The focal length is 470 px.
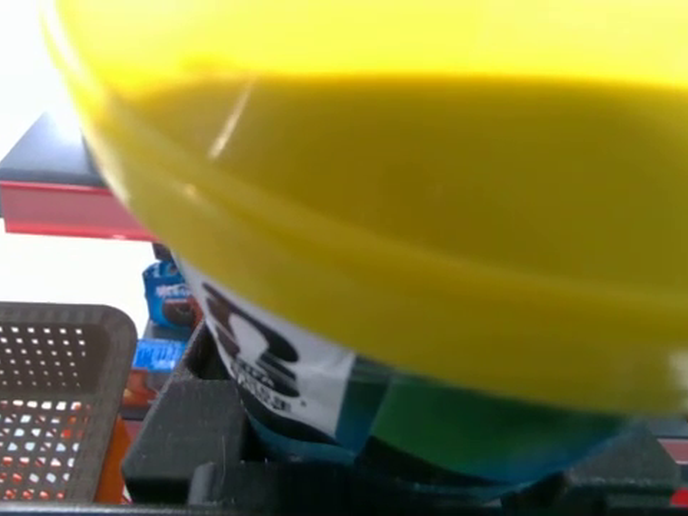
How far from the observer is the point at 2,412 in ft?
1.169

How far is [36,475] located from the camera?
0.332 meters

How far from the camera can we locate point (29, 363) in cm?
35.2

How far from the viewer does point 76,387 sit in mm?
365

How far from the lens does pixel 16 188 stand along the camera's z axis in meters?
0.354

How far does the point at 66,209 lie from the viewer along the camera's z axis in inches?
14.17

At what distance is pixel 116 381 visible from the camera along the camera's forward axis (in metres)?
0.319

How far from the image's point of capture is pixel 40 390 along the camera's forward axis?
36.3cm

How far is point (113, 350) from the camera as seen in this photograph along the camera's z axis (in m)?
0.334
